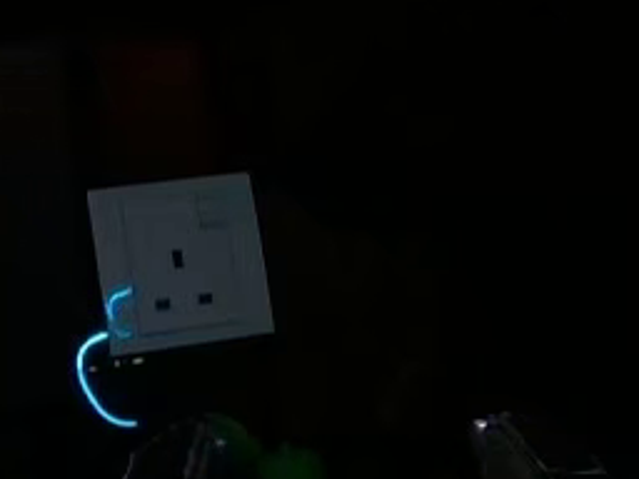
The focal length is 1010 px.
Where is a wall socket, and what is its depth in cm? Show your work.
Location: (178, 245)
Edges: (101, 274), (261, 249)
Apparent size = √((261 − 101)² + (274 − 249)²) = 162 px
True size ≈ 8.3 cm
Distance from the camera = focal length × true size ÷ apparent size = 1010 × 8.3 ÷ 162 = 51.7 cm
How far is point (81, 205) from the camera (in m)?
0.513
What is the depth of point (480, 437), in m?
0.105
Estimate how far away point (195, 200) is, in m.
0.517
